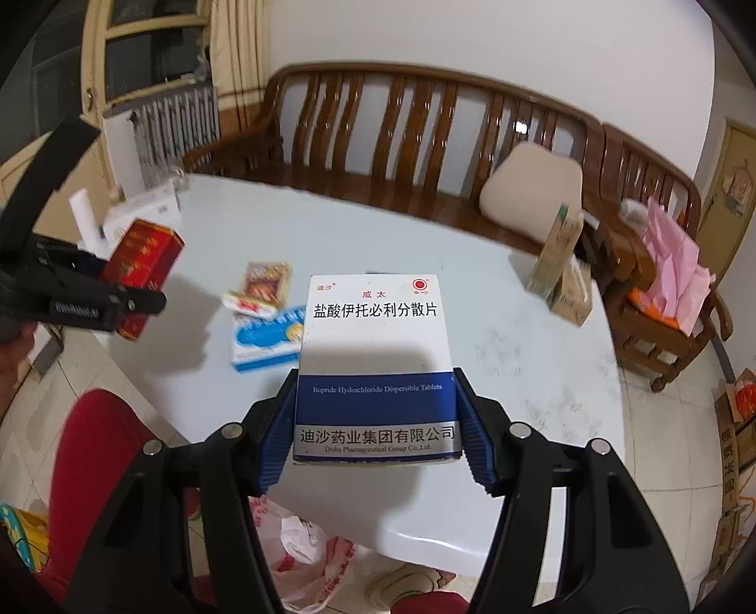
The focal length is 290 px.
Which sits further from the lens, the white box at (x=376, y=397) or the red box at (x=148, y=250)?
red box
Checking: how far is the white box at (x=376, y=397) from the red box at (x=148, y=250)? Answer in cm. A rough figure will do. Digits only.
20
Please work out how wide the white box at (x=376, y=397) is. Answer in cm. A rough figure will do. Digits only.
6
